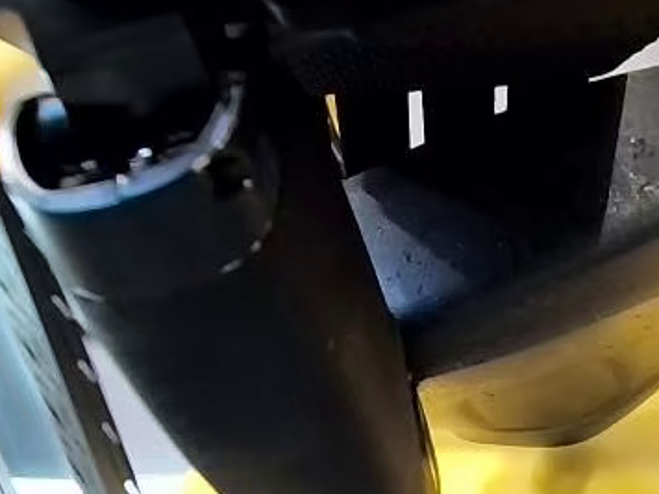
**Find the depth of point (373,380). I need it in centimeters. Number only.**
7.0

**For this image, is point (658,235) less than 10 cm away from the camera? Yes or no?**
Yes.

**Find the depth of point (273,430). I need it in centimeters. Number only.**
6.9

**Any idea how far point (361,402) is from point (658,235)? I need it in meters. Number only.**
0.044

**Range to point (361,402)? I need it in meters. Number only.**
0.070

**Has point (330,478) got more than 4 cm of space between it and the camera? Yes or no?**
Yes.

